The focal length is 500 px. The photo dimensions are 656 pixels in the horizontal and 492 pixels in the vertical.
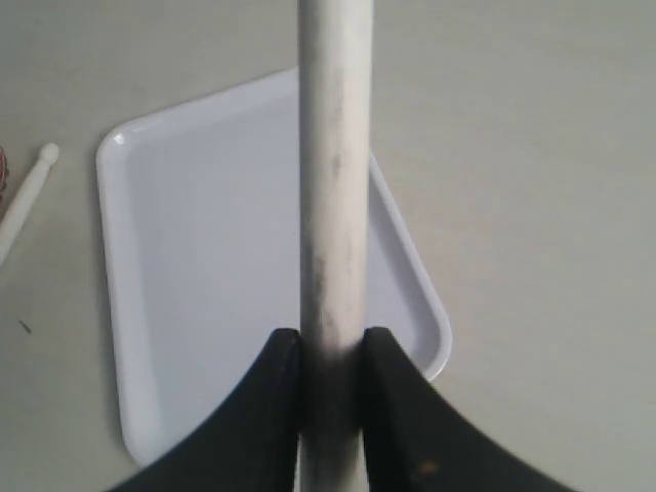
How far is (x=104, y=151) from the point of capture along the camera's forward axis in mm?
399

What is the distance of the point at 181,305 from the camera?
1.092ft

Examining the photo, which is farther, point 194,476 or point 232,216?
point 232,216

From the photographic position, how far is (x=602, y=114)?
0.358 meters

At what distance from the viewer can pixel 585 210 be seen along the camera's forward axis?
1.069 ft

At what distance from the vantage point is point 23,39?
19.17 inches

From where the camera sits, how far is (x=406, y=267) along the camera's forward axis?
12.73 inches

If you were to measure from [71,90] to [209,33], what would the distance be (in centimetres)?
13.0

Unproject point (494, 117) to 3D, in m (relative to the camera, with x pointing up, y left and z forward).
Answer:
(0.080, -0.122, 0.370)

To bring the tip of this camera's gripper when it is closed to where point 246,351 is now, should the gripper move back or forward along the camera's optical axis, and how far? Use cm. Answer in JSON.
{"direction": "forward", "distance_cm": 19.3}

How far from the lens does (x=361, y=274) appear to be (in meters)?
0.100

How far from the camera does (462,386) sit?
0.286 metres

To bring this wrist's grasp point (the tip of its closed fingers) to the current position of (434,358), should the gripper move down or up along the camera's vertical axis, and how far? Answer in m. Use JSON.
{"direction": "down", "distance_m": 0.043}

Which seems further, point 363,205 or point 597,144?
point 597,144

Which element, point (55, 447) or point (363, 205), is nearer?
point (363, 205)

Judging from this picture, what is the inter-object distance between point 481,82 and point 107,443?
353 mm

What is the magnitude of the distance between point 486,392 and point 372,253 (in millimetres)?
106

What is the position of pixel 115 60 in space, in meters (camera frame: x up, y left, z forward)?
(0.148, 0.189, 0.455)

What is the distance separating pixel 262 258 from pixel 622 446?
0.230 metres

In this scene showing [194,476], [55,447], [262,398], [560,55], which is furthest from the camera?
[560,55]

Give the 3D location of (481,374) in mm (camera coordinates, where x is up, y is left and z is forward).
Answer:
(-84, -88, 288)

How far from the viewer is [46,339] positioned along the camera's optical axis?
335 millimetres

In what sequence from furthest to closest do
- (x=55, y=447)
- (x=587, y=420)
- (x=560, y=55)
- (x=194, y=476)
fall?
1. (x=560, y=55)
2. (x=55, y=447)
3. (x=587, y=420)
4. (x=194, y=476)

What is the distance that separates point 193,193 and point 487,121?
0.222m

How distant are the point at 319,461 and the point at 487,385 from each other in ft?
0.683

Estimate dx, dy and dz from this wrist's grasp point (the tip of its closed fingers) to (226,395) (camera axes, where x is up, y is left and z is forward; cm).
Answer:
(-6.7, 6.1, 18.2)

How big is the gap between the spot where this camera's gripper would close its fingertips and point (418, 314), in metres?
0.197
